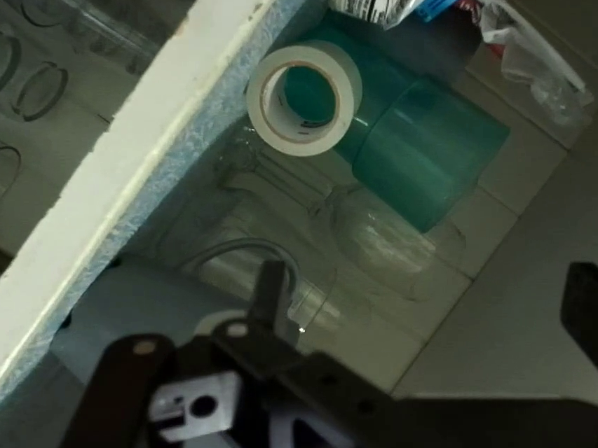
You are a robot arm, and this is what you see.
Comparing how far the tape located at (350, 97) and the spot at (447, 423) are from the camera, the farther is the tape located at (350, 97).
From the viewpoint of this photo, the green container located at (429, 146) is 301 millimetres away.
The nearer to the camera, of the spot at (315, 46) and the spot at (456, 312), is the spot at (315, 46).
Between the spot at (47, 178) and the spot at (573, 88), the one more in the foreground is the spot at (573, 88).
